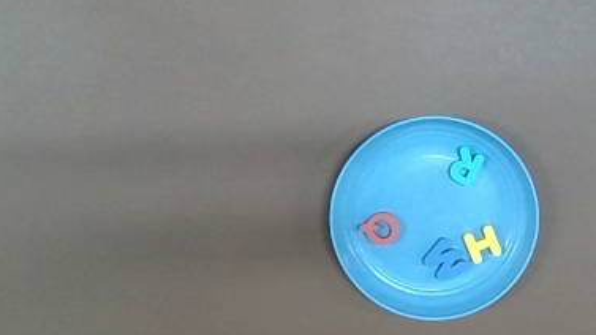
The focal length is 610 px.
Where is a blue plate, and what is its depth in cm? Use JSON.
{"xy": [435, 204], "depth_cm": 59.6}
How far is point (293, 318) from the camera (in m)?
0.616
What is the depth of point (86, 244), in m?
0.613
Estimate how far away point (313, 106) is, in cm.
59.3
